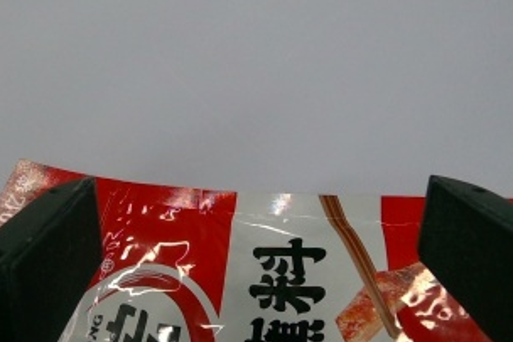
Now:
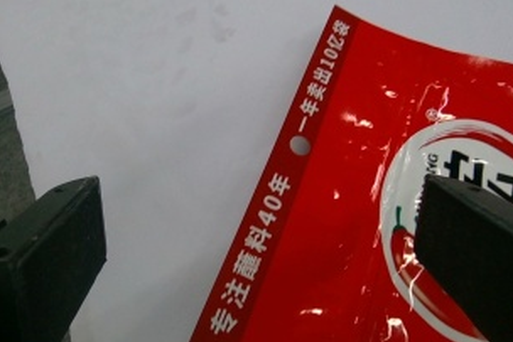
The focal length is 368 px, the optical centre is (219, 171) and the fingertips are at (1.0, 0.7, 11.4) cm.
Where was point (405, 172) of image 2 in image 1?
out of view
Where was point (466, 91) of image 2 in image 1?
[142, 229]
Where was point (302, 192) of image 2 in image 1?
out of view
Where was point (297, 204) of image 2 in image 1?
out of view
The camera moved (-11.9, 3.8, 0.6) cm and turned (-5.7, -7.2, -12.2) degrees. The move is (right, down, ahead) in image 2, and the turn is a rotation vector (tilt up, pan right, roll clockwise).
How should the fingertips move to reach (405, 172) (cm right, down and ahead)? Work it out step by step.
In image 1: out of view, so can't triangulate
Depth by eye ≈ 13.8 cm
Right of the camera = (x - centre x) · depth / focal length = (405 - 219) · 13.8 / 368 = 7.0 cm
Down from the camera = (y - centre y) · depth / focal length = (172 - 171) · 13.8 / 368 = 0.0 cm
From the fingertips = (right, down, depth) - fingertips = (7.0, 0.0, 13.8) - (1.0, 0.7, 11.4) = (6.0, -0.7, 2.4) cm
Is that point where the fingertips would close? no
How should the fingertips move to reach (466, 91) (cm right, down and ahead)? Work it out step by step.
In image 1: (142, 229)
Lens distortion: small
With the camera's turn undone = (142, 229) rotated by (5.7, 7.2, 12.2) degrees = (183, 179)
Parallax in x = 183 - 466 = -283 px
Pixels from centre = 183 - 219 = -36 px
Depth = (focal length · move right - pixels from centre · move ahead) / parallax = (368 · (-11.9) - (-36) · 0.6) / (-283) = (-4379.2 - (-21.6)) / (-283) = -4357.6 / (-283) = 15.4 cm
Right of the camera ≈ 10.5 cm
Down from the camera ≈ -3.4 cm
From the fingertips = (right, down, depth) - fingertips = (10.5, -3.4, 15.4) - (1.0, 0.7, 11.4) = (9.5, -4.1, 4.0) cm
Is that point where the fingertips would close? no
